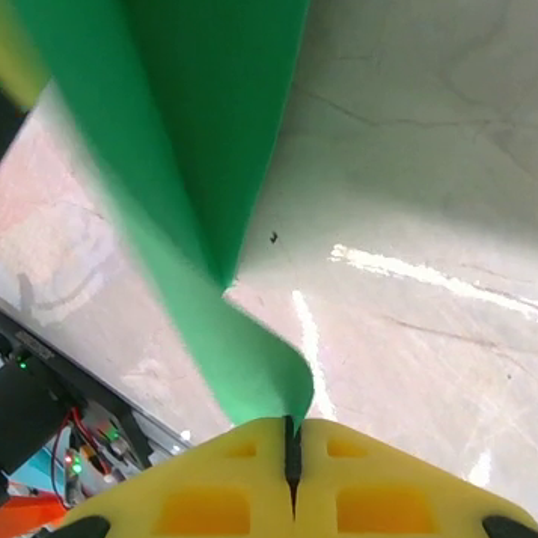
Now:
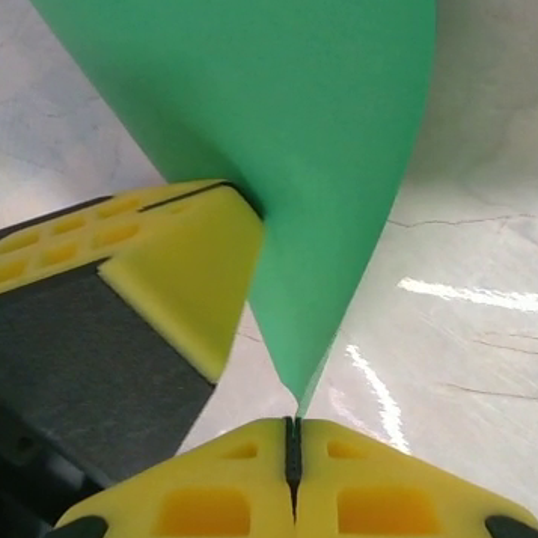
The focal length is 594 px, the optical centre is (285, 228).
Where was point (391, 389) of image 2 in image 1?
[323, 316]
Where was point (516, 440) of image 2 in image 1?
[442, 385]
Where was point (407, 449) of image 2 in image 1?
[329, 385]
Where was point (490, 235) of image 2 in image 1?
[462, 143]
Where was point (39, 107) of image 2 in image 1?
out of view
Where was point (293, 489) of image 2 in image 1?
on the gripper
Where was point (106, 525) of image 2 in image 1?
on the gripper
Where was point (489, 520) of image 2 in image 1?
on the gripper
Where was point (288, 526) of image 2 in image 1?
on the gripper
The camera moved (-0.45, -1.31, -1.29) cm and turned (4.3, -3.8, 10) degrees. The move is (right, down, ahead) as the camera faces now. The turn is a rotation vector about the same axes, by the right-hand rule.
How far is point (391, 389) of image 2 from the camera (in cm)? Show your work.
Same point in image 1: (323, 316)
Lens distortion: small
With the camera's turn undone = (323, 316) rotated by (-4.3, 3.8, -10) degrees = (382, 351)
Disparity in y = 351 − 389 = -38 px
Pixels from centre = 351 − 228 = 123 px
Depth = (focal length × move down − pixels from centre × move ahead) ÷ disparity = (594 × (-1.31) − 123 × (-1.29)) ÷ (-38) = (-778.14 − (-158.67)) ÷ (-38) = -619.47 ÷ (-38) = 16.3 cm
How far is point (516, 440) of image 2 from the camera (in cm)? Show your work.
Same point in image 1: (442, 385)
Lens distortion: small
With the camera's turn undone = (442, 385) rotated by (-4.3, 3.8, -10) degrees = (519, 403)
Disparity in y = 403 − 440 = -37 px
Pixels from centre = 403 − 228 = 175 px
Depth = (focal length × move down − pixels from centre × move ahead) ÷ disparity = (594 × (-1.31) − 175 × (-1.29)) ÷ (-37) = (-778.14 − (-225.75)) ÷ (-37) = -552.39 ÷ (-37) = 14.9 cm
